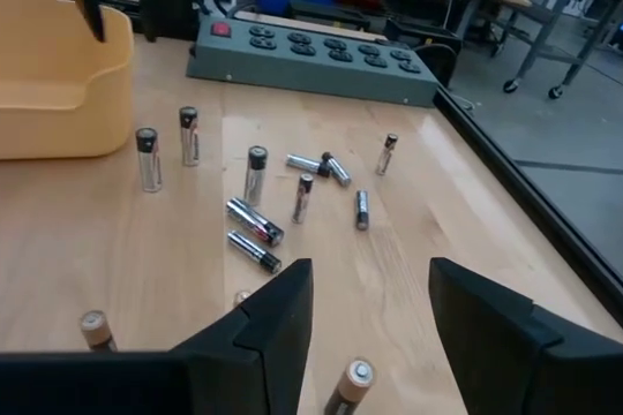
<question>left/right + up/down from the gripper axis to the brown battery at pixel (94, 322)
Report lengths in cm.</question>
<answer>Left by 11.6 centimetres / down by 4.8 centimetres</answer>
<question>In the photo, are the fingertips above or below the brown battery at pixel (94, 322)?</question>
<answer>Above</answer>
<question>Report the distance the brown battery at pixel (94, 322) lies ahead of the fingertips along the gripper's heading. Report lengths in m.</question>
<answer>Around 0.039 metres</answer>
